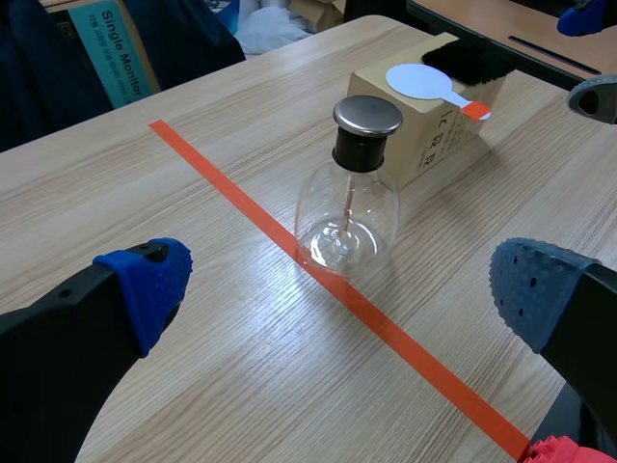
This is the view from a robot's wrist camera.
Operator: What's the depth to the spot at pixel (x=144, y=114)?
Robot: Roughly 0.513 m.
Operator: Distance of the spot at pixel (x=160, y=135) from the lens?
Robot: Roughly 0.485 m.
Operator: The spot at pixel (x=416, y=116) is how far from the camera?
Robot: Roughly 0.361 m.
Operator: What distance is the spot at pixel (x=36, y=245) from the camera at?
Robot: Roughly 0.371 m.
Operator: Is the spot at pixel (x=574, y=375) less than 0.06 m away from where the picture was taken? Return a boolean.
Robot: False
